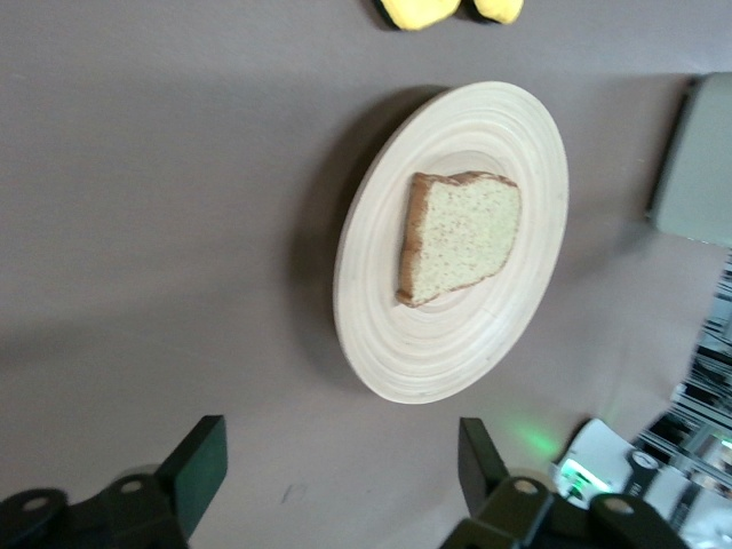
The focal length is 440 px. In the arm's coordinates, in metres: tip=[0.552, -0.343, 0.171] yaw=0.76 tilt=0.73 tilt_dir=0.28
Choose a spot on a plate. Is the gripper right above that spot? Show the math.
Plate: pixel (458, 344)
Going straight down, the gripper lands at: (185, 292)
Offset right in the image ≈ 0.251 m
Offset up in the image ≈ -0.124 m
Image right, in the arm's axes = (cos(yaw), sin(yaw)) = (cos(0.76), sin(0.76)) = (0.725, 0.689)
Image up, in the arm's axes = (-sin(yaw), cos(yaw)) = (-0.689, 0.725)
Move = offset right × image right + offset up × image up = 0.251 × (0.725, 0.689) + (-0.124) × (-0.689, 0.725) = (0.267, 0.083) m
Target = tip + move = (0.552, -0.343) + (0.267, 0.083) = (0.819, -0.260) m
Length of the move = √(0.267² + 0.083²) = 0.280 m
Lined up (within 0.02 m)? 0.280 ≥ 0.02, so no
